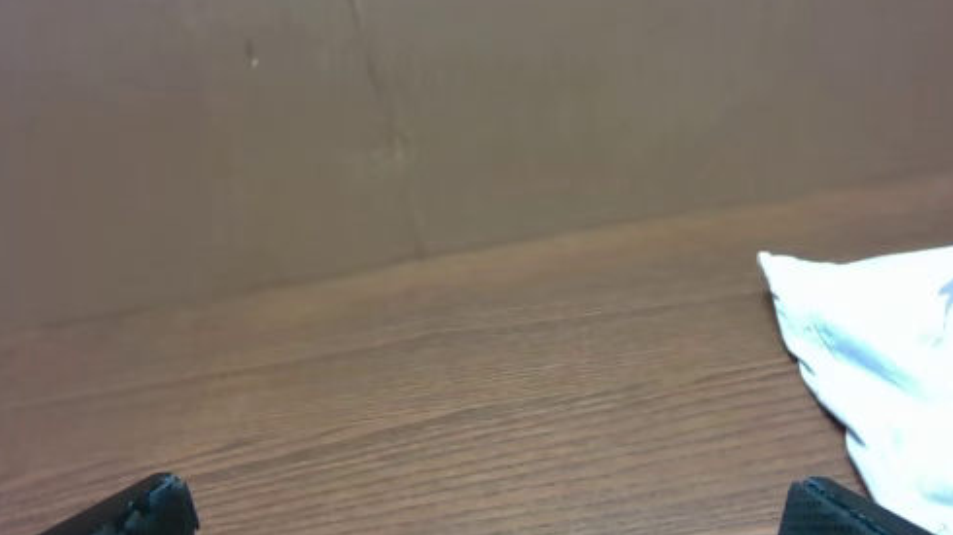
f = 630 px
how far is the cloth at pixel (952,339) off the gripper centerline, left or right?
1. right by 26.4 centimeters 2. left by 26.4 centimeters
1

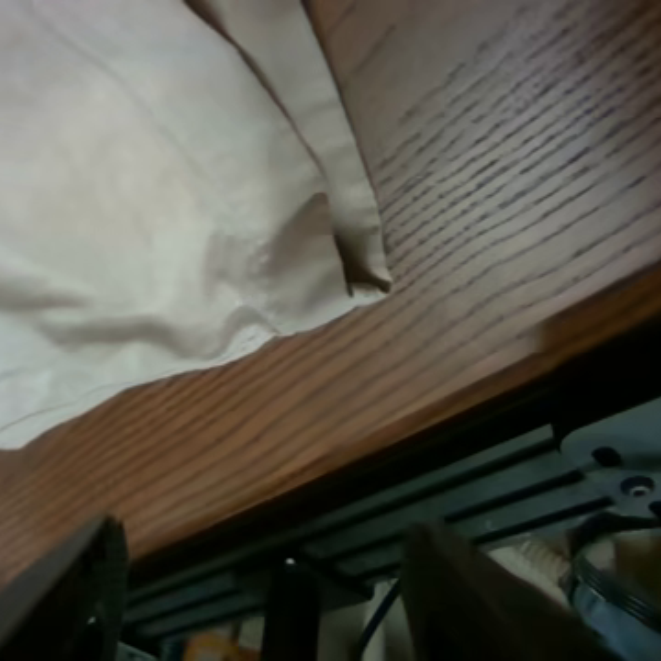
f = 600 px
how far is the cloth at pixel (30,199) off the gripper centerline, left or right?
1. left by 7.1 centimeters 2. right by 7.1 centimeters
1

